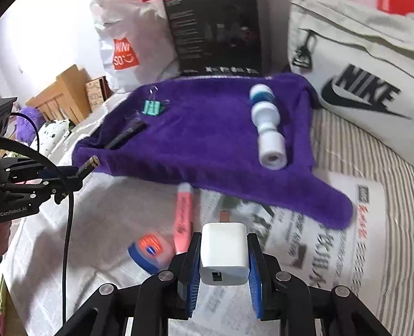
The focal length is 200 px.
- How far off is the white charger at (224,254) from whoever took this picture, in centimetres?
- Estimated at 9.1 cm.
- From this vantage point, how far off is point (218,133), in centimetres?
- Roughly 26.5 cm from the viewpoint.
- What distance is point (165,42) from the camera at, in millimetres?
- The camera is 403 mm from point (165,42).
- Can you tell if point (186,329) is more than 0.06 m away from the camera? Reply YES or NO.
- YES
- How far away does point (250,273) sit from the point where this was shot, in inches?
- Roughly 3.3 in from the viewpoint.
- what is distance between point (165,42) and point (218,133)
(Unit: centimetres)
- Just about 31.9 cm.
